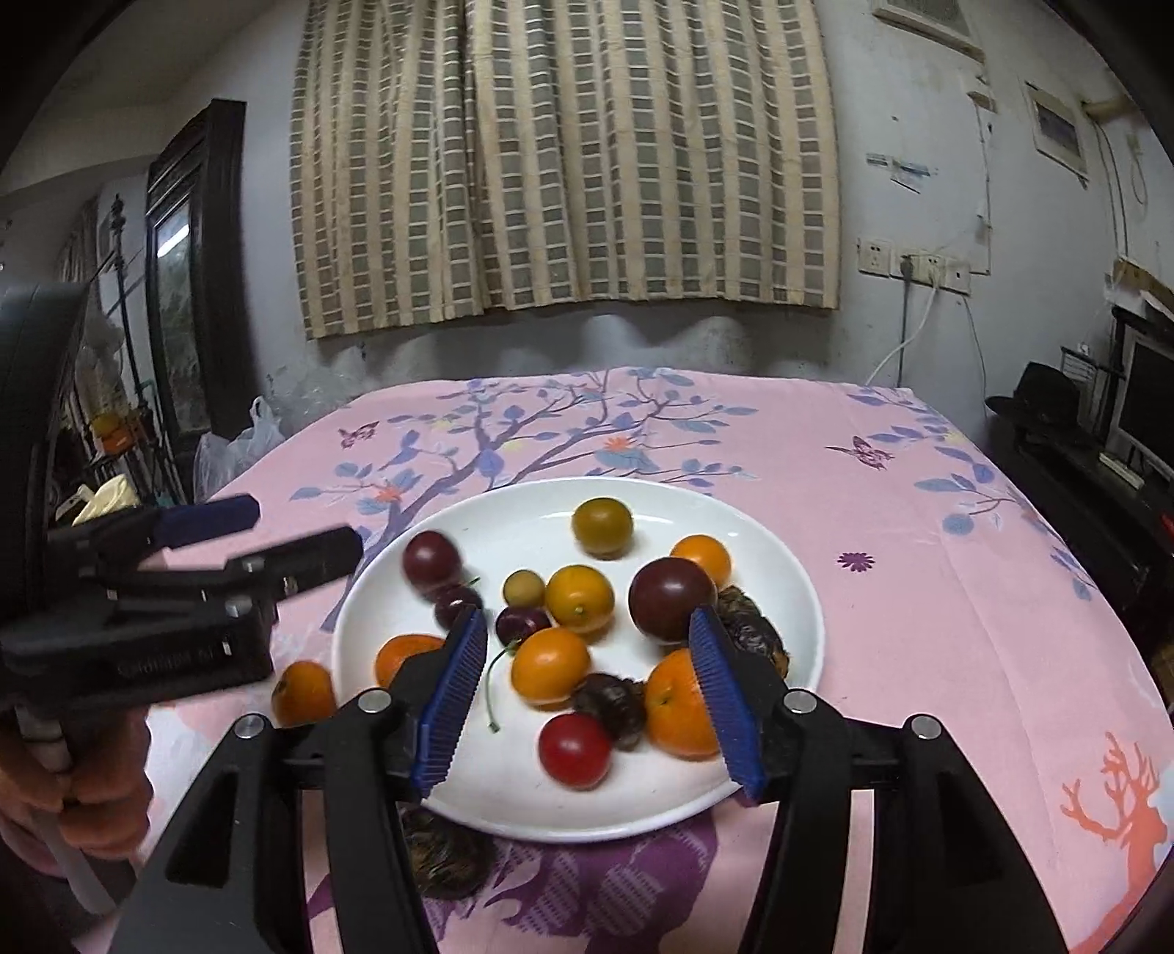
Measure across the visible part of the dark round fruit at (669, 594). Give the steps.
Physical size ≈ 4.0 cm
Edge pixels: (641, 631), (695, 563)
Apparent size = sqrt((695 - 641)^2 + (631 - 563)^2) = 87 px
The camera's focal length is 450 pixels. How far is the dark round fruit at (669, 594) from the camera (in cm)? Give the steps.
Depth = focal length * physical size / apparent size = 450 * 4.0 / 87 = 20.7 cm
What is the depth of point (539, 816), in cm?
13.7
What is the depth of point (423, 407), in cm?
59.8
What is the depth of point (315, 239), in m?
0.968
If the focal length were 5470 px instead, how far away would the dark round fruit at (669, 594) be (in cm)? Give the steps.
Depth = focal length * physical size / apparent size = 5470 * 4.0 / 87 = 251.5 cm
